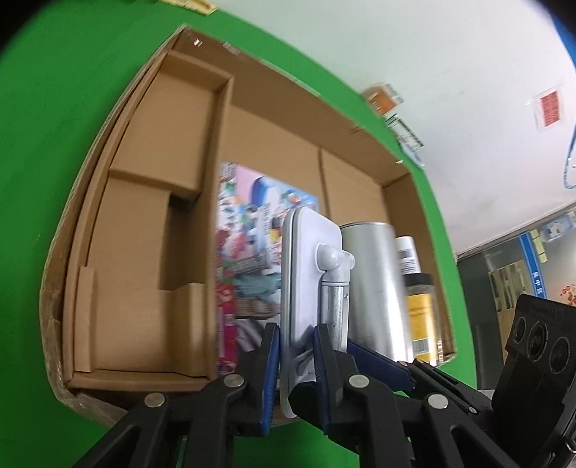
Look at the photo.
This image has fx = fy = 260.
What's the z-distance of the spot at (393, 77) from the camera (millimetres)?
704
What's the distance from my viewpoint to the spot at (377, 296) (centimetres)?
21.5
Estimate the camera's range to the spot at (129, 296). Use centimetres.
12.6
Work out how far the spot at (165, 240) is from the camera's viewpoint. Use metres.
0.168
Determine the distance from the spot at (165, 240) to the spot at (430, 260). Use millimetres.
378
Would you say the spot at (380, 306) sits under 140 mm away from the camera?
no
